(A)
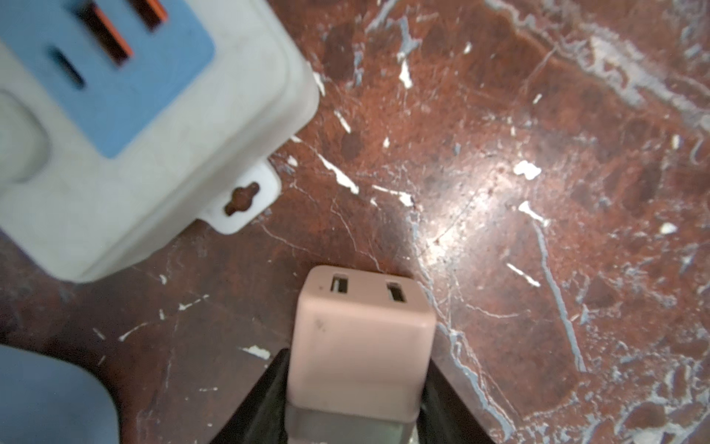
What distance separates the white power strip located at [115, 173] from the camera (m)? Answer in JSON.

{"answer_m": 0.055}

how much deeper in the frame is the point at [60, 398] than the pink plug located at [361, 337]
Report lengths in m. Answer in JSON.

{"answer_m": 0.021}

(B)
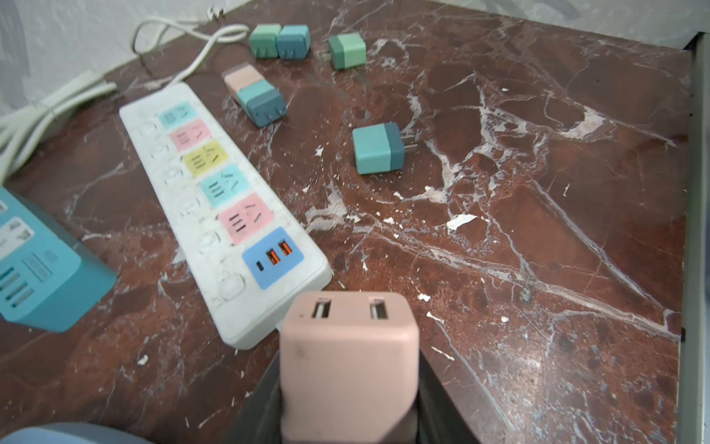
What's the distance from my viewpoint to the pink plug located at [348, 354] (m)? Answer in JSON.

{"answer_m": 0.068}

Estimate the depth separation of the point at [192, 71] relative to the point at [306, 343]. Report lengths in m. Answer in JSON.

{"answer_m": 0.305}

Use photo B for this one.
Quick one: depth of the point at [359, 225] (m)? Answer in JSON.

{"answer_m": 0.221}

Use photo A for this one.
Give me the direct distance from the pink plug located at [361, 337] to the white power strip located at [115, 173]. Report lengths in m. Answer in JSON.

{"answer_m": 0.069}

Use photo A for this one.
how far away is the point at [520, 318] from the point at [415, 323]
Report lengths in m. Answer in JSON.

{"answer_m": 0.055}

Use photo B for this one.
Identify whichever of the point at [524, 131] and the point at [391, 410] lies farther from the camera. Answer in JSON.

{"answer": "point at [524, 131]"}

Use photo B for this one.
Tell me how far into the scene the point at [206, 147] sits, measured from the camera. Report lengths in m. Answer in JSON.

{"answer_m": 0.240}

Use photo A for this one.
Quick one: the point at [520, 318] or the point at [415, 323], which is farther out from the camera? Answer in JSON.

{"answer": "point at [520, 318]"}

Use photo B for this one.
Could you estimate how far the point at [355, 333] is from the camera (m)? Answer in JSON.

{"answer_m": 0.068}

